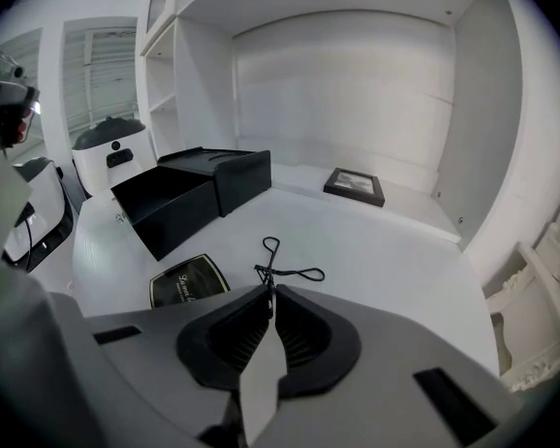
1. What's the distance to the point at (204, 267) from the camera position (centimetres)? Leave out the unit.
12.5
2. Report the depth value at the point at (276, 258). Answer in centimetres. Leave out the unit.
16.1
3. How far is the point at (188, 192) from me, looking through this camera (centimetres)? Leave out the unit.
15.6
